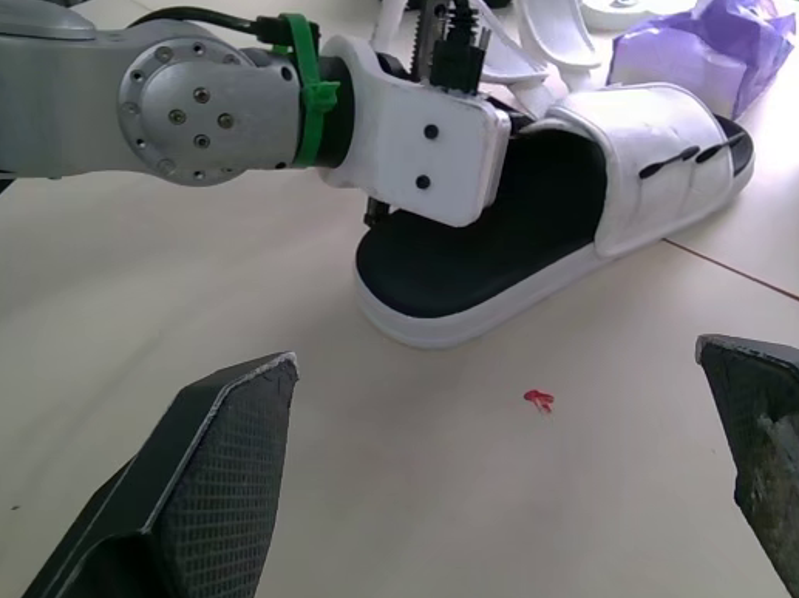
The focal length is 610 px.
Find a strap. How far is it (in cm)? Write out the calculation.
Pixel: (319, 95)
Edges: (308, 22), (318, 153)
Span in pixels = sqrt((318 - 308)^2 + (153 - 22)^2) = 131 px
Real span: about 4.9 cm
Depth = focal length * real span / span in pixels = 610 * 4.9 / 131 = 22.8 cm
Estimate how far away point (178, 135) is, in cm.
21.3
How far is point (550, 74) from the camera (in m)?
0.45
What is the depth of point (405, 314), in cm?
26.8
